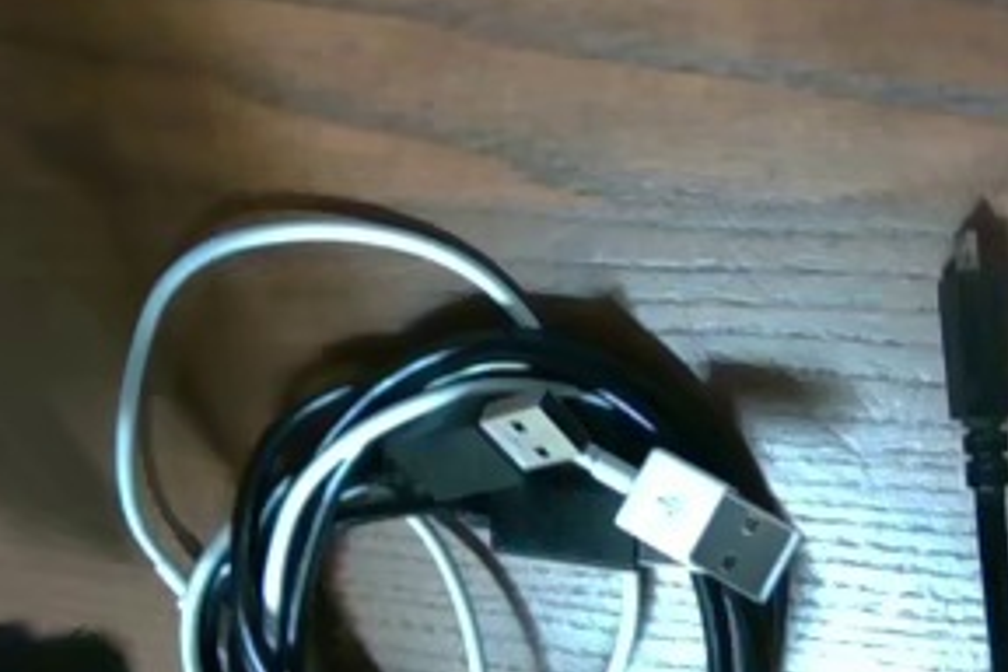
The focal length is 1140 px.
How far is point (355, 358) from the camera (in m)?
0.200
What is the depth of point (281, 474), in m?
0.201
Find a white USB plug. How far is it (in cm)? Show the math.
Position in the image: (684, 512)
Edges: (495, 406), (781, 569)
Apparent span = √((781 − 495)² + (569 − 406)²) = 329 px
Physical span ≈ 5.2 cm
Distance = focal length × physical span / apparent span = 1140 × 5.2 / 329 = 18.0 cm
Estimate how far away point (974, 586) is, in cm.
18.4
